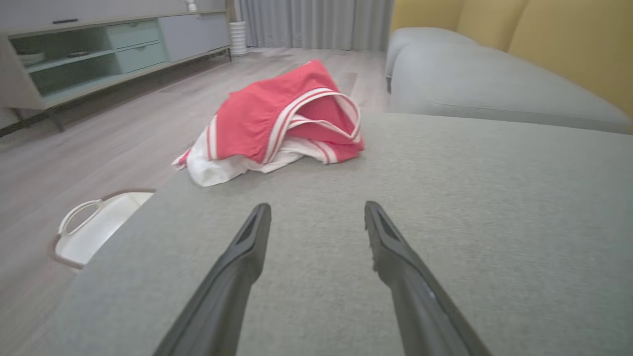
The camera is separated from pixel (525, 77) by 716mm.
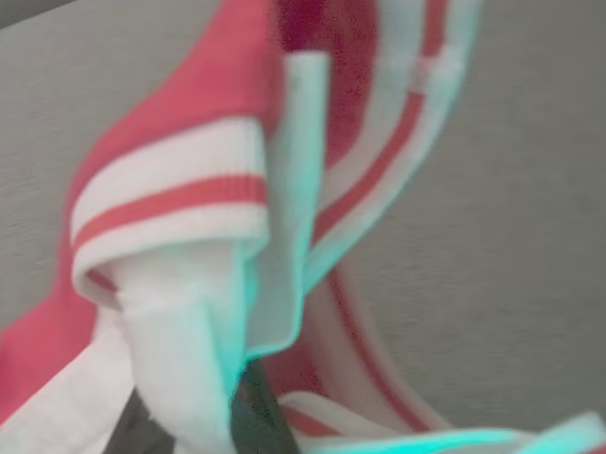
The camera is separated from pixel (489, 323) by 240mm.
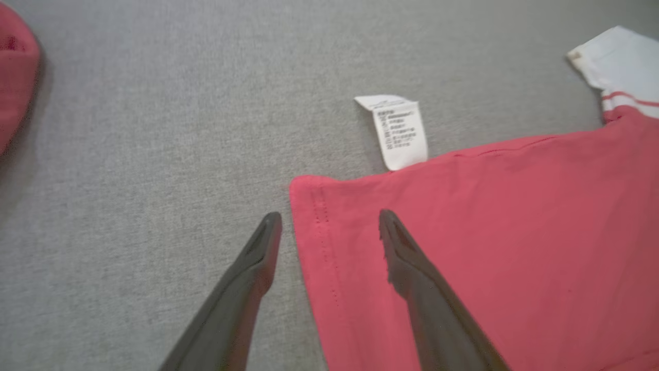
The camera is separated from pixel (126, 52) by 153mm.
